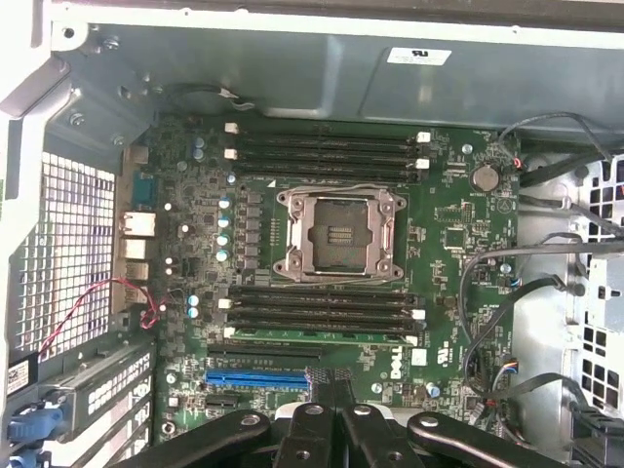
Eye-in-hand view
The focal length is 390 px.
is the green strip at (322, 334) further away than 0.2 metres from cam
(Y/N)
Y
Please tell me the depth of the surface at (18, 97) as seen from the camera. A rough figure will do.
0.17 metres
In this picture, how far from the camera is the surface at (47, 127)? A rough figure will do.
0.18 metres
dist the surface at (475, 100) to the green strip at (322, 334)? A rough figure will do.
0.20 metres
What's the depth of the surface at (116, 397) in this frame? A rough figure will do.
0.24 metres
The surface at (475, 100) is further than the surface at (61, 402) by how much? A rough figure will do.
0.06 metres
